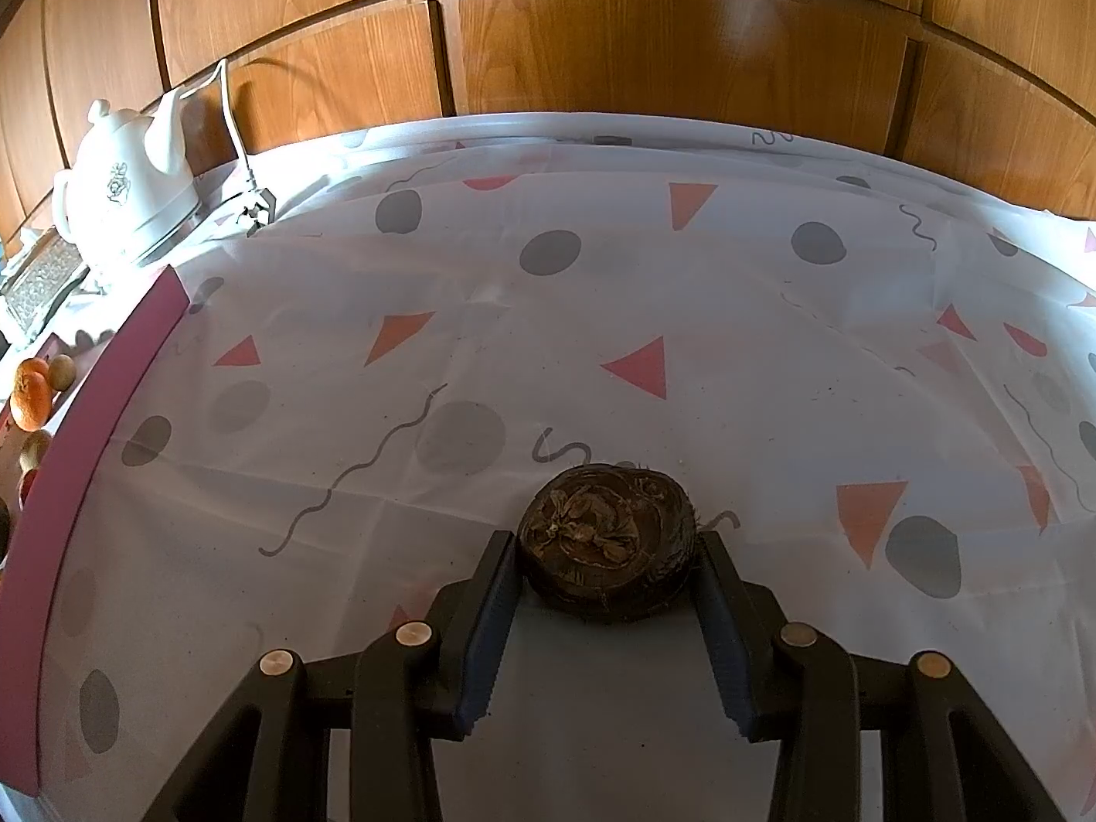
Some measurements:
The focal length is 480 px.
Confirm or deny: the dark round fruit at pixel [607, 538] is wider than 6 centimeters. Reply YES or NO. NO.
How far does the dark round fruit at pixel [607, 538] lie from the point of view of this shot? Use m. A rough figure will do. 0.11 meters.
